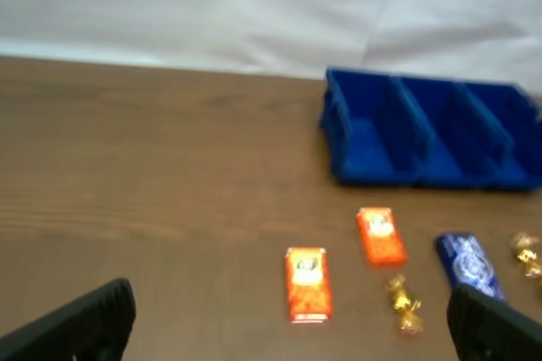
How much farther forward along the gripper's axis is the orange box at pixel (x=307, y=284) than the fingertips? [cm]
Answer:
Approx. 15.7 cm.
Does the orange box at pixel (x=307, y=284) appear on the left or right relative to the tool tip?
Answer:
The answer is right.
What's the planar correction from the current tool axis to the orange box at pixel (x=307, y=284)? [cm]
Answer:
Go 1.2 cm to the right and 14.6 cm down.
